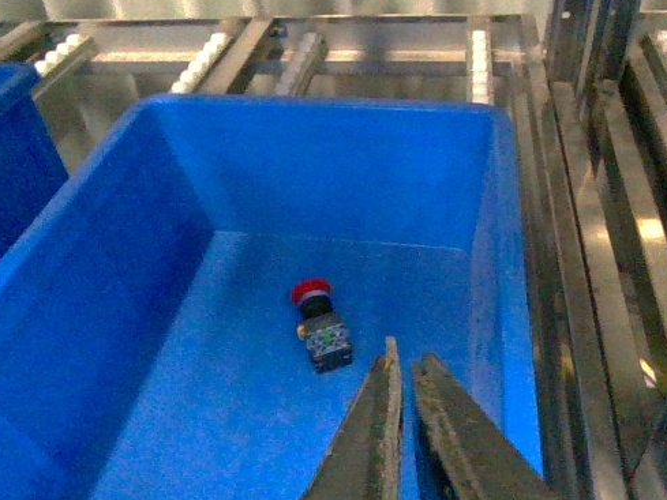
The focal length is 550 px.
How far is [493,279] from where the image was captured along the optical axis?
366 mm

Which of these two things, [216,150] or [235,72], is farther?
[235,72]

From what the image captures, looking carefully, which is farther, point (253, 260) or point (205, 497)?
point (253, 260)

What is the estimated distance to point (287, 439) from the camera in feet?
1.433

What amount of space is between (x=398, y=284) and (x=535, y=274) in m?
0.140

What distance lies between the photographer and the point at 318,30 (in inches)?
36.89

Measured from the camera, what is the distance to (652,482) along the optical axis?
0.321 metres

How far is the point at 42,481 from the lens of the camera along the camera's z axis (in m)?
0.394

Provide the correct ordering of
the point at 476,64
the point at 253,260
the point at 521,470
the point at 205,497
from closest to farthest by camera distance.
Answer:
the point at 521,470 → the point at 205,497 → the point at 253,260 → the point at 476,64

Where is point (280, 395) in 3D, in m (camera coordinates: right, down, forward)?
(-0.045, 0.124, 0.466)

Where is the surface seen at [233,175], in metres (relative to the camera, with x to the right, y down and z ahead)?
(-0.102, -0.077, 0.565)

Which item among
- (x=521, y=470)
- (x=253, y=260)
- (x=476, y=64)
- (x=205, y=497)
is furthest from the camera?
(x=476, y=64)

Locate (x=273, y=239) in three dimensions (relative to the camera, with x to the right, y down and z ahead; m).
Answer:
(-0.067, -0.012, 0.613)

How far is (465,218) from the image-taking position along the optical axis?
1.795ft

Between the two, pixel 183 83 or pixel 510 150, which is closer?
pixel 510 150

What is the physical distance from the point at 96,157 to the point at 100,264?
9.0 cm

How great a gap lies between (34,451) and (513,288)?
34.5 centimetres

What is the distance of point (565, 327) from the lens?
0.486m

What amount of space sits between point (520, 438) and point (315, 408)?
0.769ft

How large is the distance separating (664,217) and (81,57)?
3.115 ft

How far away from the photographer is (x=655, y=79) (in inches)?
31.80

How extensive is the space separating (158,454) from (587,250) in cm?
46.0

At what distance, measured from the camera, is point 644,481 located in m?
0.334
